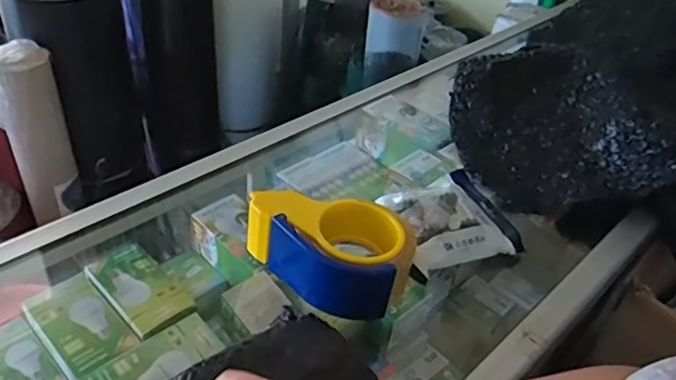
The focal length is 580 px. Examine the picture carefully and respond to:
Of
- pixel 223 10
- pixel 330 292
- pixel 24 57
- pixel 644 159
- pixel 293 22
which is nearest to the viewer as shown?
pixel 330 292

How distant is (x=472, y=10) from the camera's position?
6.043ft

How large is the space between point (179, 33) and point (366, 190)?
2.792ft

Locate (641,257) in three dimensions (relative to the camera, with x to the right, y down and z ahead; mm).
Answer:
(328, 73, 623)

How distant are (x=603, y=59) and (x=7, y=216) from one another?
130.8 cm

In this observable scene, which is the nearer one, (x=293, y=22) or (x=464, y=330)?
(x=464, y=330)

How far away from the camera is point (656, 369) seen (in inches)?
13.93

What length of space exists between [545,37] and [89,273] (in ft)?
2.67

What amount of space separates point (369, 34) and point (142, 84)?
0.68 m

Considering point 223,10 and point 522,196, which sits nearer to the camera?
point 522,196

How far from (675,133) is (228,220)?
493 millimetres

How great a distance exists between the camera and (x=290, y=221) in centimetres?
48.5

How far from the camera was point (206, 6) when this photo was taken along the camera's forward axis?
4.448ft

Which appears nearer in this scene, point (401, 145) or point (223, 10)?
point (401, 145)

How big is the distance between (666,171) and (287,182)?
16.91 inches

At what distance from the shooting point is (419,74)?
88.0 centimetres

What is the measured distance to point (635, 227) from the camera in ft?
2.02

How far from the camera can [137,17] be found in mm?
1428

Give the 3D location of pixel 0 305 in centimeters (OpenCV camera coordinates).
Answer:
(-54.0, 18.4, 92.0)

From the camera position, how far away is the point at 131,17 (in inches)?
56.43

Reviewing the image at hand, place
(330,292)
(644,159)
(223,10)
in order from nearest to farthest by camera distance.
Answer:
(330,292)
(644,159)
(223,10)

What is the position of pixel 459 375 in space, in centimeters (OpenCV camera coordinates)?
(12.8, 19.5, 60.4)

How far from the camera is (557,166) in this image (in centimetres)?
68.2
